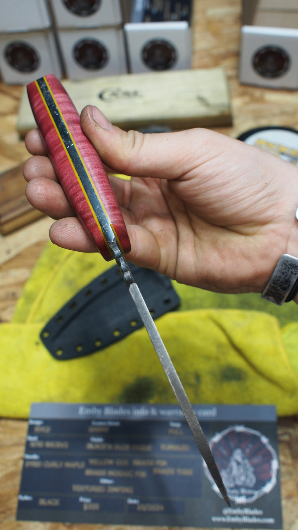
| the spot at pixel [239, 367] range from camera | 639 mm |
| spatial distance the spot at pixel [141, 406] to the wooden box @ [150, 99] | 363 mm |
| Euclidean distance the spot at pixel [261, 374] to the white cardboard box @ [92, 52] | 443 mm |
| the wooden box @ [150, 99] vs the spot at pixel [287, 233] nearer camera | The spot at pixel [287, 233] |
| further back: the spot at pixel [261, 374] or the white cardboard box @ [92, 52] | The white cardboard box @ [92, 52] |
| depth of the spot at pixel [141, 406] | 634 mm |
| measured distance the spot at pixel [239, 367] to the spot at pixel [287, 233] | 134 mm |
